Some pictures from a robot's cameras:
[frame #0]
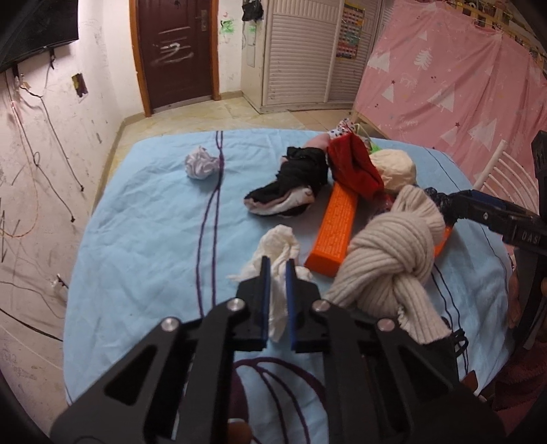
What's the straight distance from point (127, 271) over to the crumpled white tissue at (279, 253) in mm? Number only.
126
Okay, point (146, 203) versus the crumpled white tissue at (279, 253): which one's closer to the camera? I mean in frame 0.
crumpled white tissue at (279, 253)
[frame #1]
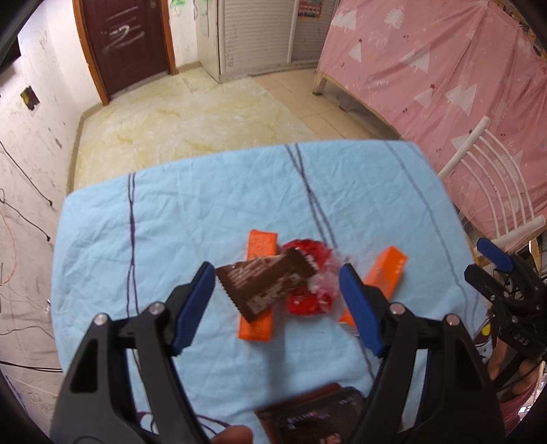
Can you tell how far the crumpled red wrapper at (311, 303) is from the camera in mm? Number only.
155
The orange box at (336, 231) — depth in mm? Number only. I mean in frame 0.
154
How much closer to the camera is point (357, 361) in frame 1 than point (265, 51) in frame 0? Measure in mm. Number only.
1247
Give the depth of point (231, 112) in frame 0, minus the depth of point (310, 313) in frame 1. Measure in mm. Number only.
1753
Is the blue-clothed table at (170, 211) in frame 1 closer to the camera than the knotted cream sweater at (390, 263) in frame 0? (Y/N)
N
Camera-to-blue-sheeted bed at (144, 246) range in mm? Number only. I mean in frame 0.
154
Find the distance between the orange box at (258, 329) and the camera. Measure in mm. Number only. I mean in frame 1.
140
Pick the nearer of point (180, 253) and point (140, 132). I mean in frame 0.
point (180, 253)
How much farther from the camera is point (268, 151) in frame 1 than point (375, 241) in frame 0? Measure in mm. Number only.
132
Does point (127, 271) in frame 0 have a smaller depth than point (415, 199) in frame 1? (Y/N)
Y
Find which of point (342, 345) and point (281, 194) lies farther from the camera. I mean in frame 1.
point (281, 194)
